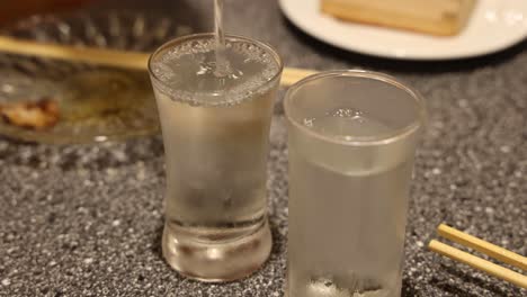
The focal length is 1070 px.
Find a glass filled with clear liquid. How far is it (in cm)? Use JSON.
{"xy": [216, 153], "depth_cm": 45.9}
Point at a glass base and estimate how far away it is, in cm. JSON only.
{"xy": [216, 254], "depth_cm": 48.4}
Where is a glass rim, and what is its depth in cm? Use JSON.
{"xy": [368, 138], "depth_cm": 40.9}
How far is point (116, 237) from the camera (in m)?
0.52
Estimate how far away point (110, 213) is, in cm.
53.5
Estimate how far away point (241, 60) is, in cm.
46.6
